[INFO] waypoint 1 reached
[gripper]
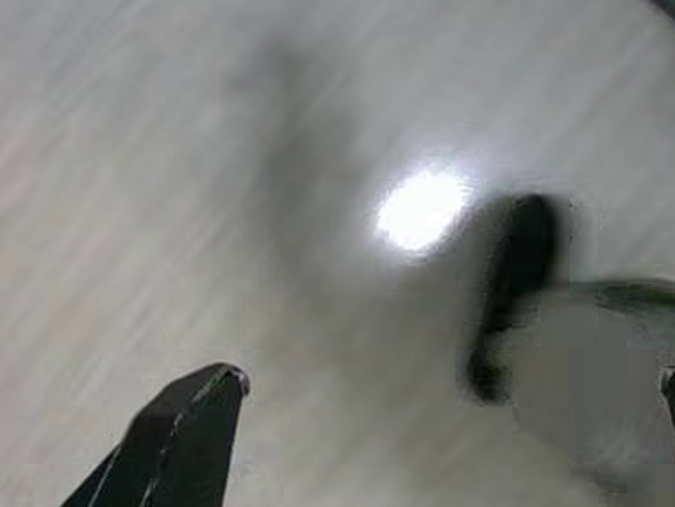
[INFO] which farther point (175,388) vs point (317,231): point (317,231)
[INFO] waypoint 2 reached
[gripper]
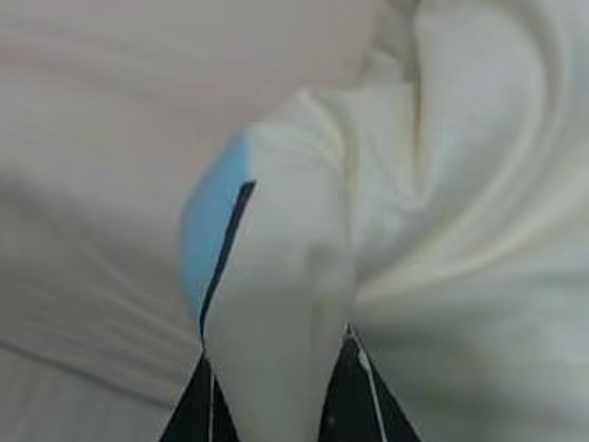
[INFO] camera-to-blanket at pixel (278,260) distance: 8 cm
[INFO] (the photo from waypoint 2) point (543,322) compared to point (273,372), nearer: point (273,372)
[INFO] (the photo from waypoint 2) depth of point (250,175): 8 cm
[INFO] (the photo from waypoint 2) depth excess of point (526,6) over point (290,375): 5 cm
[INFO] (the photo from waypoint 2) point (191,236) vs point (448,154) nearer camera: point (191,236)
